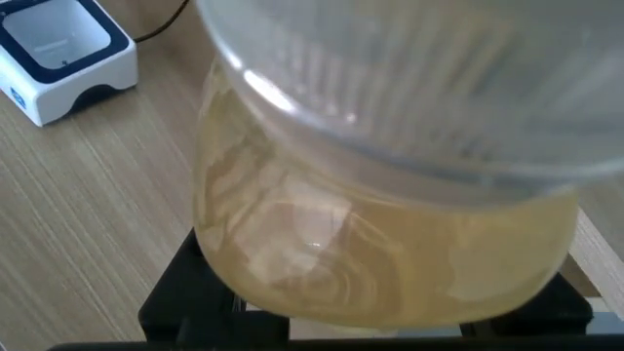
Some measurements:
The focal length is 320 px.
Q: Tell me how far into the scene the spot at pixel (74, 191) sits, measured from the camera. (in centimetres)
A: I'd say 30.7 centimetres.
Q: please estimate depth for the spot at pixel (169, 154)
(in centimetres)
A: 36.6 centimetres, roughly.
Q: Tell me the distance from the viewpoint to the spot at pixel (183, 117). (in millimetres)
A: Approximately 392 millimetres.
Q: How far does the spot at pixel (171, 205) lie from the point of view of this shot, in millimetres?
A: Its depth is about 347 millimetres.
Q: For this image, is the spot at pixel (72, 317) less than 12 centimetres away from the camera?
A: no
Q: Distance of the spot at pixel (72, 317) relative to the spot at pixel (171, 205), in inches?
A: 5.1 inches or so.
